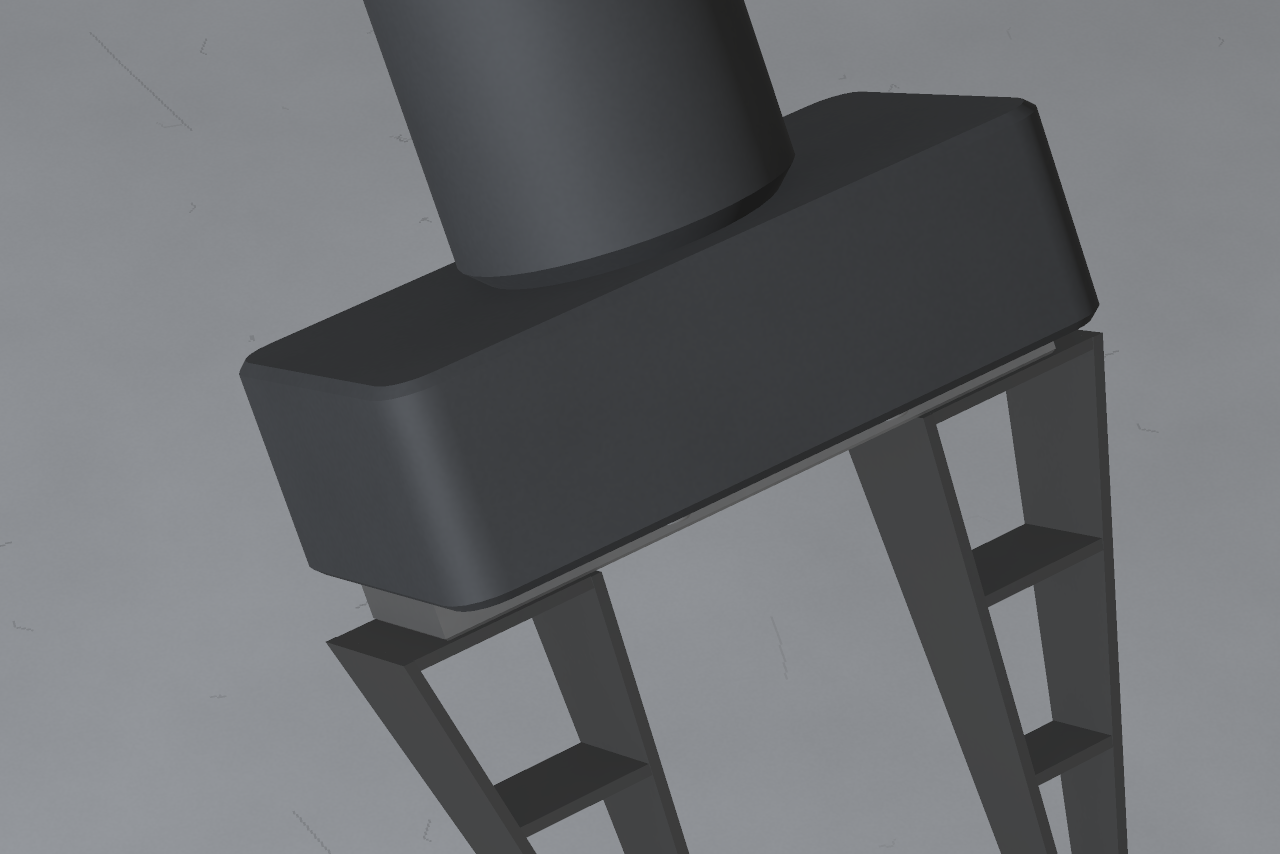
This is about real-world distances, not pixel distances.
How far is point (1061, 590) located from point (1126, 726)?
1.034ft

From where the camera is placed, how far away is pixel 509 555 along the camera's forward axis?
1.956 ft

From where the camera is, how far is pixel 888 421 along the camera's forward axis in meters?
0.625

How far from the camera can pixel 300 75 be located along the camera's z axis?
1116 mm

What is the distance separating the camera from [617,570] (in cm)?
100.7

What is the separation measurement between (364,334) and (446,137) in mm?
30

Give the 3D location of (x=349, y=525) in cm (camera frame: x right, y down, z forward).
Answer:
(-3.7, 1.3, 61.9)

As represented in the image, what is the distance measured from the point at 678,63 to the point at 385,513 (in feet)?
0.222

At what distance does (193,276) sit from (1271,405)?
9.43 inches

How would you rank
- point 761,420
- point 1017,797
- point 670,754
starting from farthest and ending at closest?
point 670,754 → point 1017,797 → point 761,420

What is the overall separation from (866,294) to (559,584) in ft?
0.178

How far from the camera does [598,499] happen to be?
0.601 m

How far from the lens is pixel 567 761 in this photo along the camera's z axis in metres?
0.639

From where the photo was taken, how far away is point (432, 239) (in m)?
1.078

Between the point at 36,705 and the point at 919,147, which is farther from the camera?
the point at 36,705

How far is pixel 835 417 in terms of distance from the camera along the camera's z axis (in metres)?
0.615

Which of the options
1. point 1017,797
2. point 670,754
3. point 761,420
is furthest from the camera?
point 670,754

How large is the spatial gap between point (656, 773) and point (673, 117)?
87 millimetres

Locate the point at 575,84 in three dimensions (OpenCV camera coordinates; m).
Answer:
(-0.008, -0.043, 0.603)

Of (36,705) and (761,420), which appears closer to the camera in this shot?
(761,420)

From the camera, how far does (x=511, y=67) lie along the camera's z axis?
0.603m

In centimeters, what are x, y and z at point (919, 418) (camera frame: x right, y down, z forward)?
(3.7, -0.1, 63.9)
